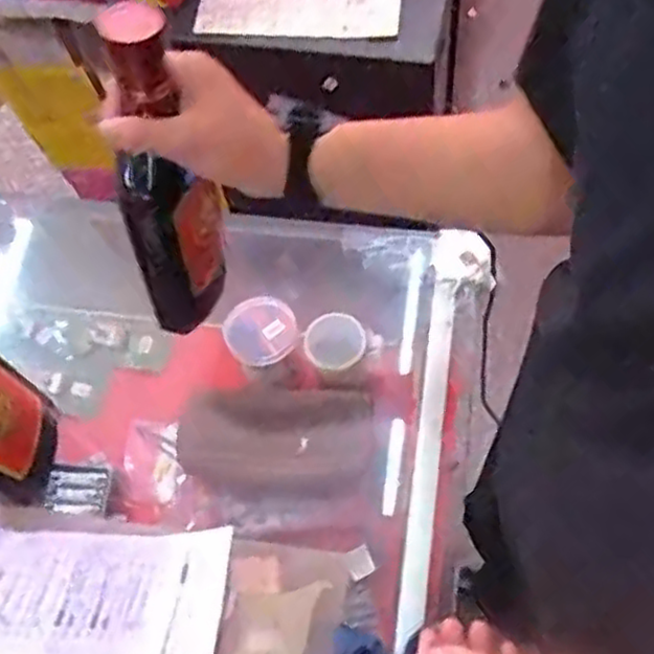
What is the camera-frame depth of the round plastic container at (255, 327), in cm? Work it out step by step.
Opposite edges: (222, 332), (298, 332)
Physical size across the view ≈ 8.8 cm
Size in pixels = 298 − 222 = 76 px
Focal length ≈ 760 px
Distance from the camera = focal length × physical size ÷ size in pixels = 760 × 8.8 ÷ 76 = 88.0 cm
